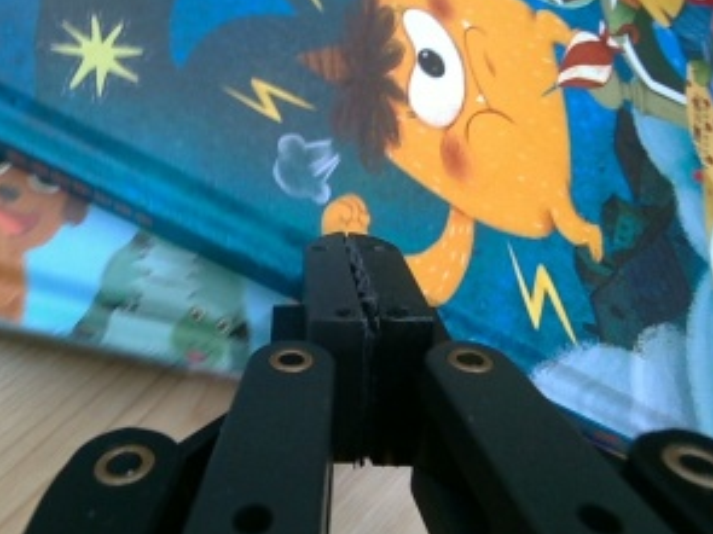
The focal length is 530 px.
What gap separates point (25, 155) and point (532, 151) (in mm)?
127

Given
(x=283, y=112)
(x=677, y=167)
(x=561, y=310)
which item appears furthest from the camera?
(x=677, y=167)

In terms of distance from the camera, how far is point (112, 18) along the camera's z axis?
104mm

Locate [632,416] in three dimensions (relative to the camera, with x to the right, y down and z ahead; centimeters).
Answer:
(7.0, 3.8, 14.3)

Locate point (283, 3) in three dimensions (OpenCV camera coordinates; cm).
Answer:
(-1.8, -6.4, 12.6)

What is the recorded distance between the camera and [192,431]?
0.376 feet

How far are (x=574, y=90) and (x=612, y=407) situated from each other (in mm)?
94

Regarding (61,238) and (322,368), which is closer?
(322,368)

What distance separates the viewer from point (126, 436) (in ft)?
0.195

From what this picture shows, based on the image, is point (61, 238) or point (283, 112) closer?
point (61, 238)

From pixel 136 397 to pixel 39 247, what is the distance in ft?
0.130

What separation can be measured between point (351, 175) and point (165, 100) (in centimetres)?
4.4

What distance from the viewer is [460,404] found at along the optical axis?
0.066m

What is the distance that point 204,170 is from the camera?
0.346ft

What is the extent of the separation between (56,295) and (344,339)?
5.5 centimetres

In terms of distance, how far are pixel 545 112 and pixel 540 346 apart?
0.069 meters

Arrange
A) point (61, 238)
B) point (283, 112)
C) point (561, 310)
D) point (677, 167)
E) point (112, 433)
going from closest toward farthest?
point (112, 433) → point (61, 238) → point (283, 112) → point (561, 310) → point (677, 167)

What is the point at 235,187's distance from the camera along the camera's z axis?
108 millimetres

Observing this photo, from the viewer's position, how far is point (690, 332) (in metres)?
0.165

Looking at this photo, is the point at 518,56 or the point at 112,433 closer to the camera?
the point at 112,433

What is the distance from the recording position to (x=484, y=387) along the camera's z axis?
69 millimetres

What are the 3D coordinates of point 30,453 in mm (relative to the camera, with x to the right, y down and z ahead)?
(-66, 38, 98)

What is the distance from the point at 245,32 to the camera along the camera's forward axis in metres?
0.118
